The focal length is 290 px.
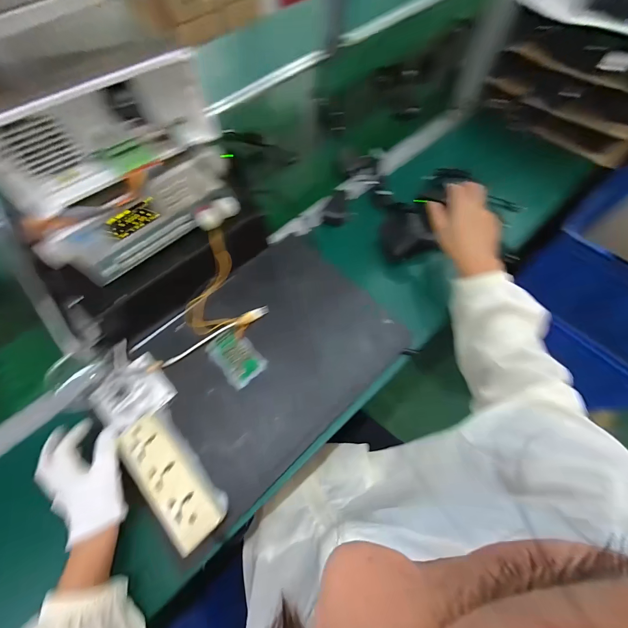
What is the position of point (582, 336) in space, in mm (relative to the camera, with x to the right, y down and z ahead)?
(900, 74, 980)

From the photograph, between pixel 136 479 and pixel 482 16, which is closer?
pixel 136 479

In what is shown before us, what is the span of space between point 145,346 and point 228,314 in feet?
0.498

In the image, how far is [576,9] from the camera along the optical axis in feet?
1.869

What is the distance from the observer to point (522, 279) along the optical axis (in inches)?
42.64

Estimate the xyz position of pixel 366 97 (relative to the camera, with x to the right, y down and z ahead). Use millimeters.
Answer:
(169, -699, 944)

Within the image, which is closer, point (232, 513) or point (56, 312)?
point (232, 513)

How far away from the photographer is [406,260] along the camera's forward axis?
1.749 feet

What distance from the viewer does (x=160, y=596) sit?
348 millimetres

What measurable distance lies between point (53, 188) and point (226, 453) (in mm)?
372

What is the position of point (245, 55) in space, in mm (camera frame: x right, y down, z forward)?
(-239, -908, 1024)

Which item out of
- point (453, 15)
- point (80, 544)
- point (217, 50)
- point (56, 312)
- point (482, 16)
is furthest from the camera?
point (217, 50)

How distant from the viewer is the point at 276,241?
565 millimetres

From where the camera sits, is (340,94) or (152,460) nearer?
(152,460)

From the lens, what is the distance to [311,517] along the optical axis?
1.559 ft

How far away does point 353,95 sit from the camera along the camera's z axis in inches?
37.70

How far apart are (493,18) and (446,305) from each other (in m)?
0.667

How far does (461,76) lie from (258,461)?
3.193 ft

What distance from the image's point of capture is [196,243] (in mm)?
453

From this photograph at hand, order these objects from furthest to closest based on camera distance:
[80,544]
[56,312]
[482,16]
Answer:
[482,16], [56,312], [80,544]

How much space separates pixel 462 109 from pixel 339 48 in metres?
0.489

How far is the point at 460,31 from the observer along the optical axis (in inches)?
31.79

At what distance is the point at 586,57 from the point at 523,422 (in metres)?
0.760
